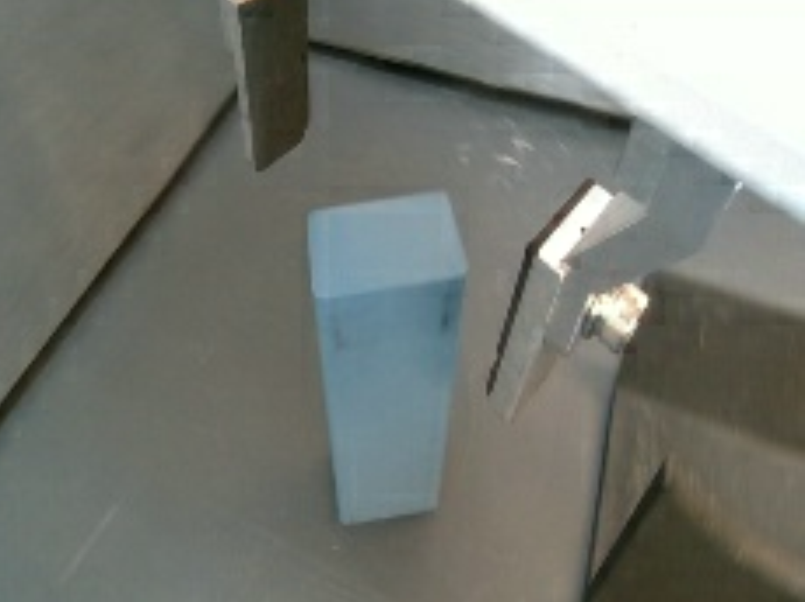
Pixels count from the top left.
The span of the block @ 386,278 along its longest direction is 4 inches.
